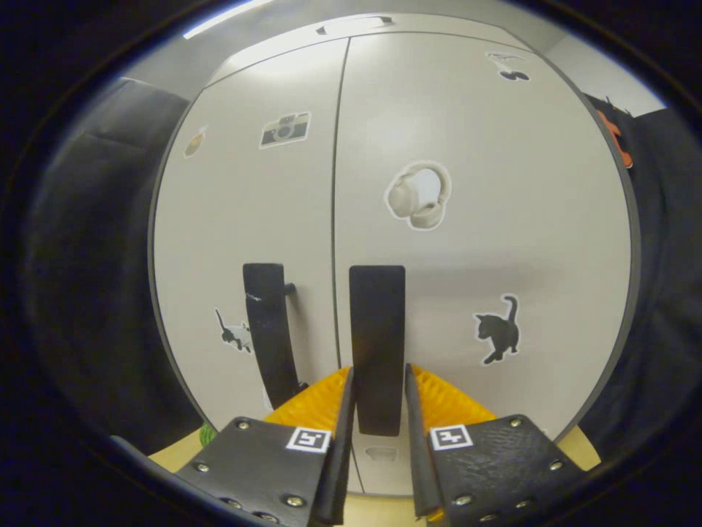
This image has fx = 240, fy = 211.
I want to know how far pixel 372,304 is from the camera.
Approximately 11.8 centimeters

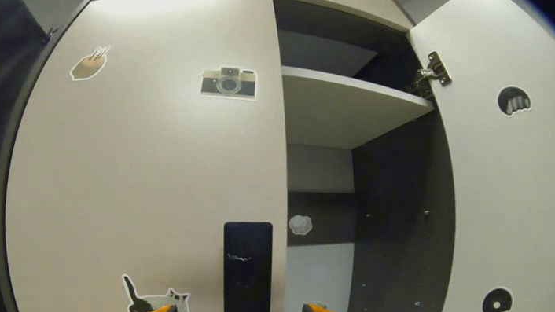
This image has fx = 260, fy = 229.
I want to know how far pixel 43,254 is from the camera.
Approximately 11.6 centimeters

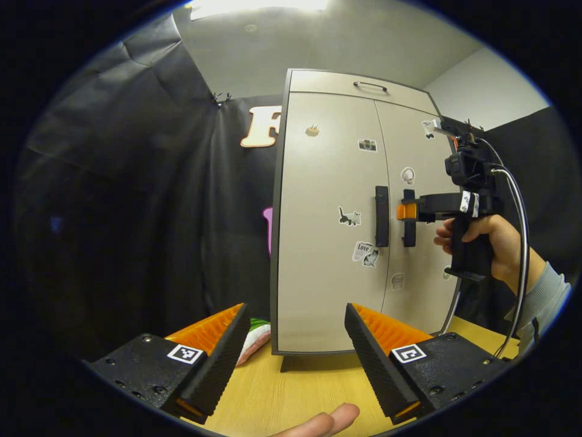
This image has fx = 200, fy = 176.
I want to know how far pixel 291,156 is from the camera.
Approximately 40.5 centimeters

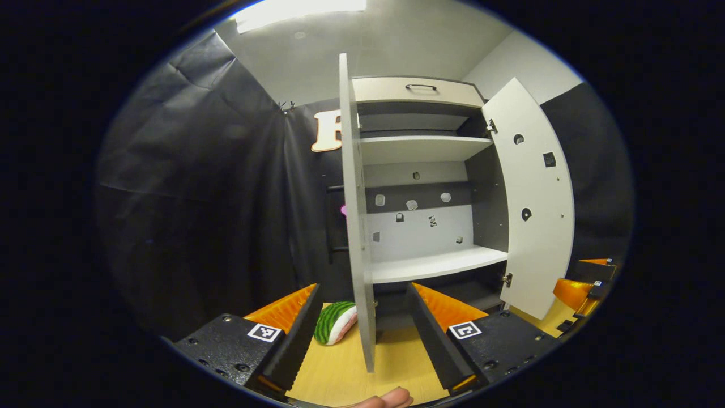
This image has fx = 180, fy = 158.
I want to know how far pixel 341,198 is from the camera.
Approximately 88.1 centimeters

